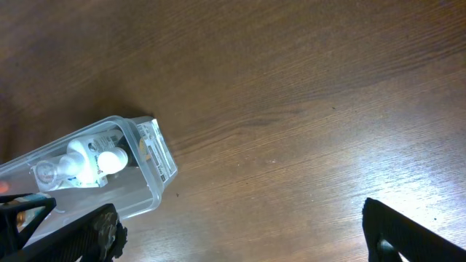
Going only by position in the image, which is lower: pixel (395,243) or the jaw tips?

Pixel (395,243) is lower in the image.

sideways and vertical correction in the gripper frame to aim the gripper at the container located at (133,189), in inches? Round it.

The in-plane displacement from the gripper axis to the container located at (133,189) amounts to 7 in to the left and 8 in down.

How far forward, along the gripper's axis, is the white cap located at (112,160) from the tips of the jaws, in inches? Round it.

Moving straight along its axis, the tool tip reaches the level of the white cap located at (112,160) after 7 in.

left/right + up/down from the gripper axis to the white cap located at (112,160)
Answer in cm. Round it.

To line the gripper up with the white cap located at (112,160) in its own frame, it should move 15 cm to the left and 8 cm down.

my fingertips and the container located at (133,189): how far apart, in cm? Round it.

The straight-line distance between the gripper tips and the container located at (133,189) is 38 cm.

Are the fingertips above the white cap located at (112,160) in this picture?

No.

